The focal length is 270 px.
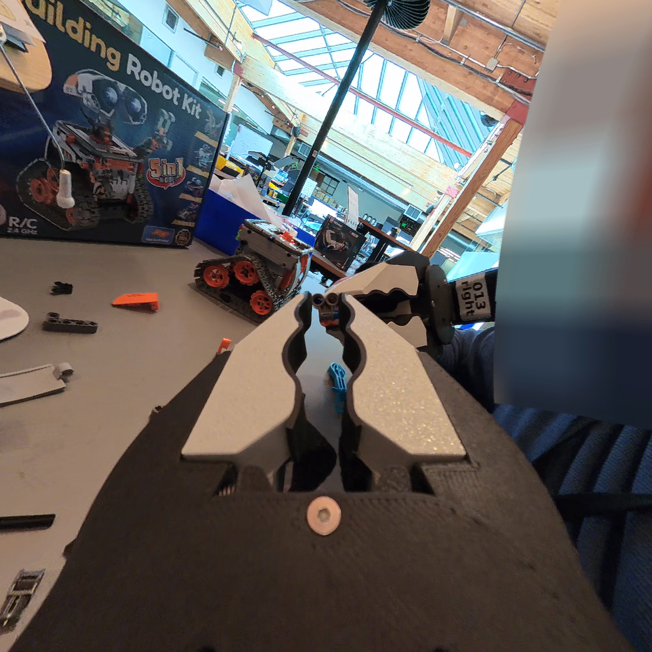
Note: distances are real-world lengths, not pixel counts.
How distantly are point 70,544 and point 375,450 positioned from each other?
154mm

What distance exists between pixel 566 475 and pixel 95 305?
45.4 cm

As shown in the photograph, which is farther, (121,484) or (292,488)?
(292,488)

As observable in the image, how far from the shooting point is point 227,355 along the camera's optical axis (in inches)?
3.63

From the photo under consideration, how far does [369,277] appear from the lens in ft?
0.58

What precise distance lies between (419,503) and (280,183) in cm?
510.1

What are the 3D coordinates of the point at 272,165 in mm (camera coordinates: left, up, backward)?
(599, 1800, -3062)

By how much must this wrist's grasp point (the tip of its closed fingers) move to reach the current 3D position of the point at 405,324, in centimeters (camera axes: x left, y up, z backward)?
(-5.8, -1.4, -4.8)

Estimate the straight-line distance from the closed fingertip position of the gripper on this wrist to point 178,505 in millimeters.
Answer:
114

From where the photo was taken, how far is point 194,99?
0.37m

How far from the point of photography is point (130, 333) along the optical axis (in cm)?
25.7

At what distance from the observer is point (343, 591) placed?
41 mm

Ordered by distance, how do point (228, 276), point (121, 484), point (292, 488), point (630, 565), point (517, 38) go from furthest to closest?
point (517, 38)
point (228, 276)
point (630, 565)
point (292, 488)
point (121, 484)

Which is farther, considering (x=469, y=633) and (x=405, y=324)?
(x=405, y=324)

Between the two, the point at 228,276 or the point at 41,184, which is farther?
the point at 228,276

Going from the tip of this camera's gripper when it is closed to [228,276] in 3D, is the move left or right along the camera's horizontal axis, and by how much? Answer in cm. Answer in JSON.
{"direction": "left", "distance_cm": 14.5}

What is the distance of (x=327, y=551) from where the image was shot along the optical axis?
0.04m

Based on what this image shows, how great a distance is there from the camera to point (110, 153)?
1.038 ft

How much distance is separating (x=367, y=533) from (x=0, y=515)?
0.18 m

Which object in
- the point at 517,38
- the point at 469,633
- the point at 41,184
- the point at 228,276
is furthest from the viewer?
the point at 517,38

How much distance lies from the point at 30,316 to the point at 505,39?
4.70 m

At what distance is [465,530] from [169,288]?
1.288 ft

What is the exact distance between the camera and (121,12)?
14.656 feet

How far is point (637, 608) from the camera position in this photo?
151mm

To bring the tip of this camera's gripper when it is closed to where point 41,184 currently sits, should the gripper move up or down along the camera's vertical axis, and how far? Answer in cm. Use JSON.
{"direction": "up", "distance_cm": 13.0}

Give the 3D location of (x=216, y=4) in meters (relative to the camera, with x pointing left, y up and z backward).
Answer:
(1.871, 5.503, -4.688)

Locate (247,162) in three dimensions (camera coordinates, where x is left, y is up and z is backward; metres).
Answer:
(0.885, 1.853, -3.094)
